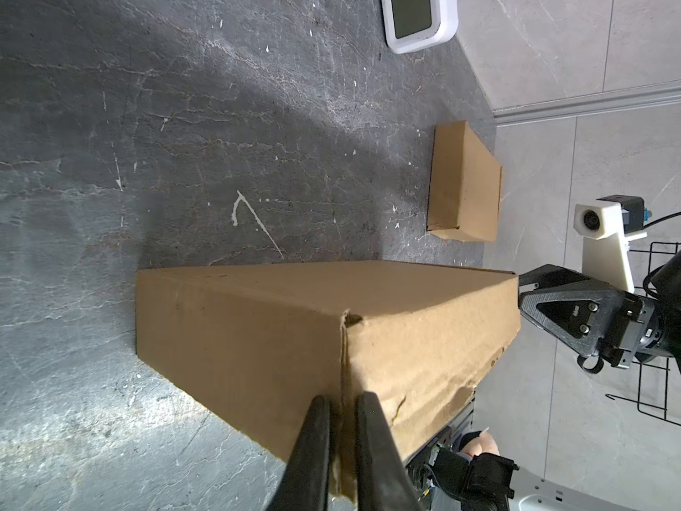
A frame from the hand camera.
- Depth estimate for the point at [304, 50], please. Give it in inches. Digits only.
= 11
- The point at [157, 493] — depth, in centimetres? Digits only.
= 21
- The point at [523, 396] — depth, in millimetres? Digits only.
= 819
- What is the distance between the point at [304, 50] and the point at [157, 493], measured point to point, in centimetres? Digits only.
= 34
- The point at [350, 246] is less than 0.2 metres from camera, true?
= No.
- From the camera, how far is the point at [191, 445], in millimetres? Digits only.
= 228
